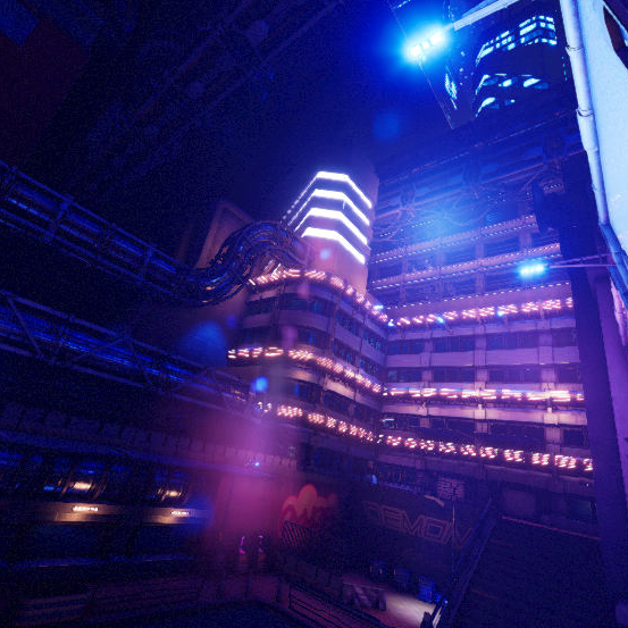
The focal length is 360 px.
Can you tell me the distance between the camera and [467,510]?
25722mm

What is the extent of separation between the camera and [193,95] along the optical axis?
19.4 meters

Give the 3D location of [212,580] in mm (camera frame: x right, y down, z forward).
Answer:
(-5445, 14236, 19337)

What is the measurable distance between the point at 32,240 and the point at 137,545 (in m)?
17.2

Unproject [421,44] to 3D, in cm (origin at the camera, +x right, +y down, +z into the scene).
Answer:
(240, -605, 821)

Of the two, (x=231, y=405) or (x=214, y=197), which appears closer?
(x=231, y=405)

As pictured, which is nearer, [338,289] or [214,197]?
[338,289]

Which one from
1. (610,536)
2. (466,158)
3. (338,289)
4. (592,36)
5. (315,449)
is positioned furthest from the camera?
(466,158)

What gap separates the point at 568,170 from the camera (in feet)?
78.1

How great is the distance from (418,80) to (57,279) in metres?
72.3

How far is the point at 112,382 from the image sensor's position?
17.7 metres

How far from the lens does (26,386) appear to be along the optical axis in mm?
15888

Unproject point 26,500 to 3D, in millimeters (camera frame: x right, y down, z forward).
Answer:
(-11967, 7730, 14638)

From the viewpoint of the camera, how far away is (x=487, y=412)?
31.5 metres

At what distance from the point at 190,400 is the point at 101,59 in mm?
55974

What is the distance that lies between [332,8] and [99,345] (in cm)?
1805

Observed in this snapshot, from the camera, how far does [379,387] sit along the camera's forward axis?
36880mm

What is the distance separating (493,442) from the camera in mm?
29820

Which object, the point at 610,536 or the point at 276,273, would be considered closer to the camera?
the point at 610,536

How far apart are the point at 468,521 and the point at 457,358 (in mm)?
14097

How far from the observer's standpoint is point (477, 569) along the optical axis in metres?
20.6

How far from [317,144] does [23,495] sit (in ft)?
215

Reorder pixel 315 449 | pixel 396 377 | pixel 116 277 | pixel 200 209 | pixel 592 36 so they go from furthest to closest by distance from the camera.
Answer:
pixel 200 209
pixel 396 377
pixel 315 449
pixel 116 277
pixel 592 36
